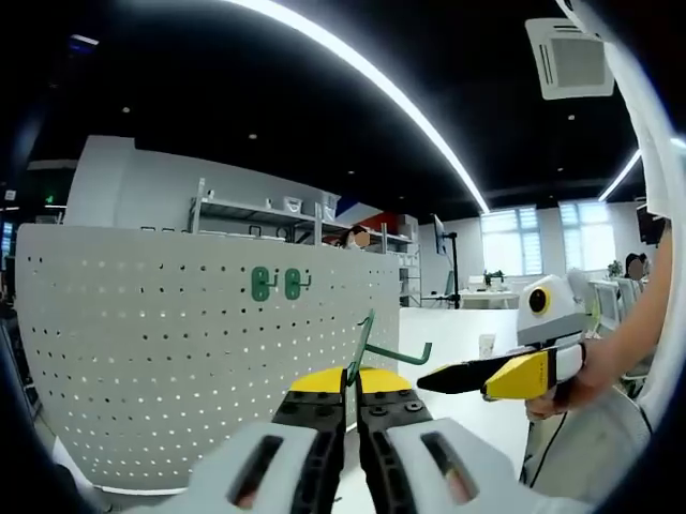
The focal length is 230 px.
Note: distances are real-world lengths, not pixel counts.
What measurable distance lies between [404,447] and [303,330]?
0.295 metres

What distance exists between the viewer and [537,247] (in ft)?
13.816

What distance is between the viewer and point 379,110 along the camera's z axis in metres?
2.130

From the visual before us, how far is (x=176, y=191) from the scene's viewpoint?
2.064 metres

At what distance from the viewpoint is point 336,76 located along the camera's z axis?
1.594m

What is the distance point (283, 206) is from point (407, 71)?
2153 mm

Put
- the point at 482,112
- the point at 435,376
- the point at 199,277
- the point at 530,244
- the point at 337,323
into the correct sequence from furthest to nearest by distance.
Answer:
the point at 530,244 → the point at 482,112 → the point at 337,323 → the point at 199,277 → the point at 435,376

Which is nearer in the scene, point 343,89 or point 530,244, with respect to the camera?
point 343,89

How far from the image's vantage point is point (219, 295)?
0.775ft

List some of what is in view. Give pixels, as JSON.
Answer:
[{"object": "white perforated mounting plate", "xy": [161, 363]}, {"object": "green hook assembly", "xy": [394, 354]}]

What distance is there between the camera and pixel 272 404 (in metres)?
0.269

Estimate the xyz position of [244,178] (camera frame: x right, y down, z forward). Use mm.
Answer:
(-1401, -1150, 2775)

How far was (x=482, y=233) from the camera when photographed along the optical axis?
5.141 metres

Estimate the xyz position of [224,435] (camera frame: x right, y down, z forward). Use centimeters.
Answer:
(-16.4, 23.6, 20.5)

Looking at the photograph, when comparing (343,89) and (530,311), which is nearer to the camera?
(530,311)

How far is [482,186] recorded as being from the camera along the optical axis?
3.940 metres

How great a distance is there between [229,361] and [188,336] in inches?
2.46

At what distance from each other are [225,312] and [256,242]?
0.097m
